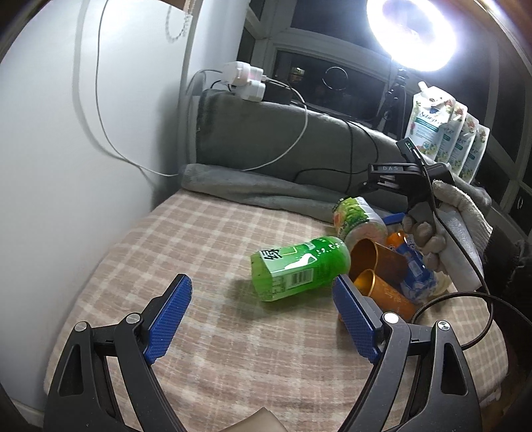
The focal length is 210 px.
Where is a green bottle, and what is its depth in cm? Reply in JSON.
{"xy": [299, 268], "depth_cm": 21.0}
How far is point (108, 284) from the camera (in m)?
0.191
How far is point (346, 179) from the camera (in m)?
0.383
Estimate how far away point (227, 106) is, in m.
0.352
